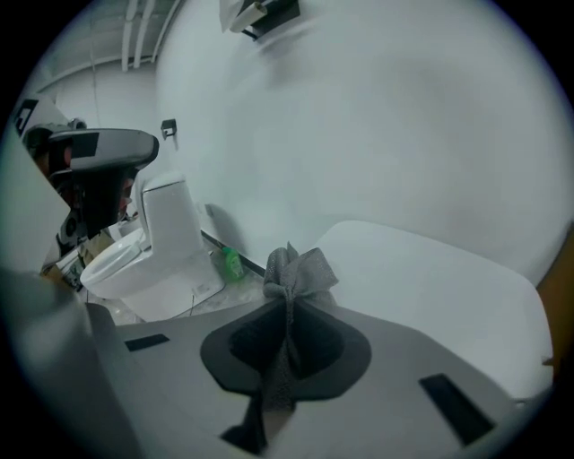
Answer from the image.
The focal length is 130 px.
<question>What depth does the camera see the point at x=209, y=221 at?</question>
<answer>1.021 meters</answer>
<question>What depth does the camera see the point at x=179, y=225 at?</question>
<answer>0.491 meters</answer>
<question>What depth does the camera see the point at x=350, y=201 at?</question>
<answer>0.296 meters</answer>
<question>What depth does the camera see the point at x=321, y=232 at?</question>
<answer>0.394 meters</answer>
<question>What depth does the camera see the point at x=167, y=189 at?</question>
<answer>0.417 meters</answer>
<question>What depth does the camera see the point at x=369, y=119 at?</question>
<answer>0.190 meters</answer>
<question>The point at x=387, y=142 — depth?</question>
<answer>0.191 meters</answer>
